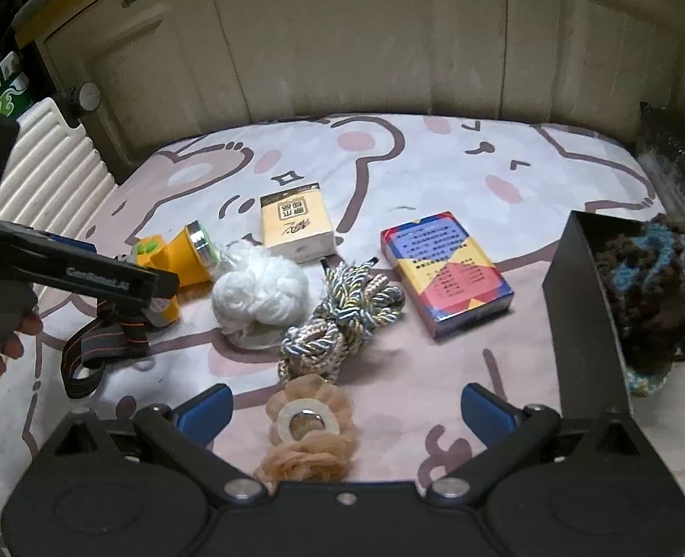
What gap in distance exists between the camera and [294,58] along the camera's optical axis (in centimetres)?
39.3

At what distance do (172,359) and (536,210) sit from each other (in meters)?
0.325

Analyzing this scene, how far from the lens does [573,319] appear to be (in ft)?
0.562

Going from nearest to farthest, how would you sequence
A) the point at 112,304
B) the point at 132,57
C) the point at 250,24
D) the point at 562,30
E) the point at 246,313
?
the point at 246,313, the point at 112,304, the point at 562,30, the point at 250,24, the point at 132,57

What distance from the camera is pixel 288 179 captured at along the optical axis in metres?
0.361

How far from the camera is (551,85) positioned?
34.1 cm

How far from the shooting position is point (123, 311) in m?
0.216

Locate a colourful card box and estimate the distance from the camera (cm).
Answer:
[447,273], 22.5 cm

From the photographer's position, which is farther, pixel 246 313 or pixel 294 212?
pixel 294 212

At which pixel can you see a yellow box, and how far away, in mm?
(297,226), 265 mm

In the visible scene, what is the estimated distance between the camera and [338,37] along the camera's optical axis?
362mm

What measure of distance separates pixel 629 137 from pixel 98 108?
83.1 centimetres

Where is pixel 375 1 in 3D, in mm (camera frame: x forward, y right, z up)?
(315, 35, 319)

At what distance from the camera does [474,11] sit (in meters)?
0.298

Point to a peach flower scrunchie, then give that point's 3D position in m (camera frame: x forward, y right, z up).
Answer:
(309, 433), at (0.153, -0.015, -0.071)

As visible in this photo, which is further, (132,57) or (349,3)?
(132,57)

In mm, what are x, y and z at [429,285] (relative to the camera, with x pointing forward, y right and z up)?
(222, 55, -4)

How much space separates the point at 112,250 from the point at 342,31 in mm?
372

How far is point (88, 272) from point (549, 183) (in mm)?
383

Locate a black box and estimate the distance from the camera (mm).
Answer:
(586, 316), 156 mm

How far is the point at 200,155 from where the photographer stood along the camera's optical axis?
44.3cm
